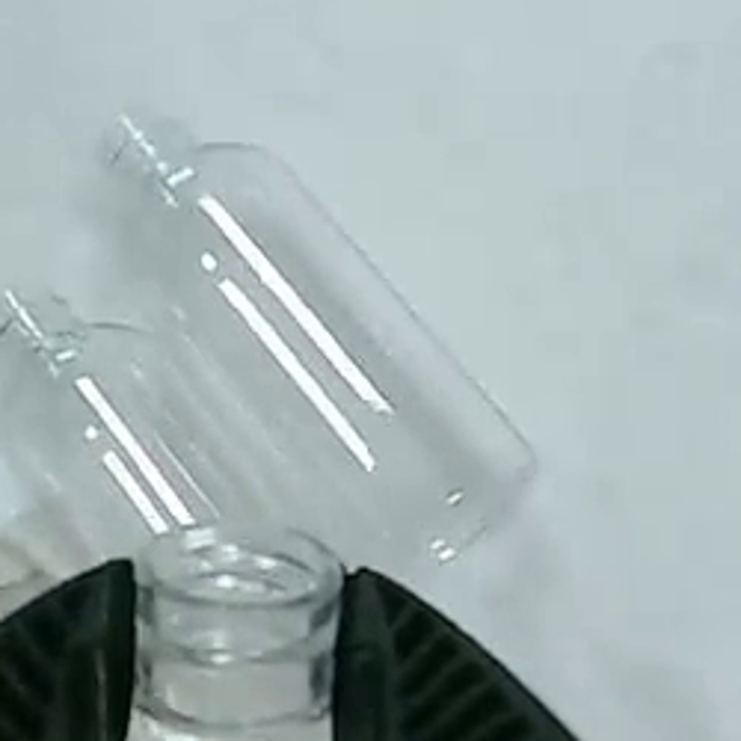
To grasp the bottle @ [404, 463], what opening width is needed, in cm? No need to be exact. 5cm
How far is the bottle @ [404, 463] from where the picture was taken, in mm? 292mm
